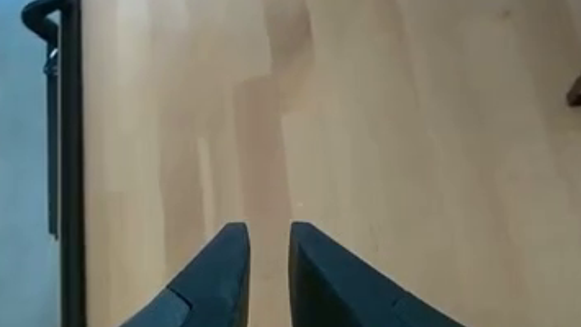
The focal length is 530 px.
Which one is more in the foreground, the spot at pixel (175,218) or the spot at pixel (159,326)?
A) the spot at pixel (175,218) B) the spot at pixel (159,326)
B
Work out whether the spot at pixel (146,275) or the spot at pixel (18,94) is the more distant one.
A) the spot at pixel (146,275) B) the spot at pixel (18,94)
B
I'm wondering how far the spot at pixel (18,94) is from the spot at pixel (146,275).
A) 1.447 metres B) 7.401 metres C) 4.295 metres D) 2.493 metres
A
